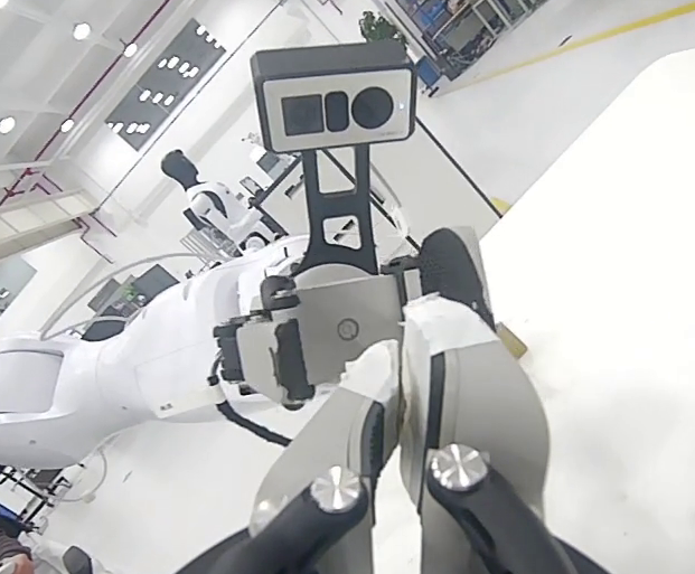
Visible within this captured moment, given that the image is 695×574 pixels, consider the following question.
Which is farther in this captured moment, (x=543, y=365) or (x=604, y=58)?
(x=604, y=58)

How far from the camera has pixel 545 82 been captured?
395.4cm

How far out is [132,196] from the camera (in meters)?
6.408

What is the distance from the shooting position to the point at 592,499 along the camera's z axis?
10.51 inches

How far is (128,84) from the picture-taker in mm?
6465

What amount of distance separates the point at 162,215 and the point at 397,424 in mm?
6749

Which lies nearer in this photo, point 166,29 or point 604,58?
point 604,58

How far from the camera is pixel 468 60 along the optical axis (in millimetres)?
6183

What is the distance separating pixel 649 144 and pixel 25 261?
6.826m

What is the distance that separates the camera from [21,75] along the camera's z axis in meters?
5.733

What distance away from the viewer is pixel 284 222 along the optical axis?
2.346 m

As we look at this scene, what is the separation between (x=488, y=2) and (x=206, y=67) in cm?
322.3

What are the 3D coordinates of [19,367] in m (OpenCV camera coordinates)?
(-0.265, 0.065, 0.442)

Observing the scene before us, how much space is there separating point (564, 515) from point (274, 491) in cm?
24.1

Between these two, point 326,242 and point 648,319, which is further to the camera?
point 648,319

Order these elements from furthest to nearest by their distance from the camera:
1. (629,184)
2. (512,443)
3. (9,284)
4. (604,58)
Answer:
(9,284), (604,58), (629,184), (512,443)

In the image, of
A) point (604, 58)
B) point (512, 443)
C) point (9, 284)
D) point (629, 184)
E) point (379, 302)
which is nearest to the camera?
point (512, 443)

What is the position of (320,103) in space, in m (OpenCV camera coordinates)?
(-0.009, -0.077, 0.237)

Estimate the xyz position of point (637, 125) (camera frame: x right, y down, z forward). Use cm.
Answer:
(30.4, -16.7, 55.5)

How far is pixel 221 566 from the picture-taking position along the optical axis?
0.076 metres

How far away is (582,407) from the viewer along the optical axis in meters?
0.322

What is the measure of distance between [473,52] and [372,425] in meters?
6.754

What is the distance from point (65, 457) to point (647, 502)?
1.415 feet
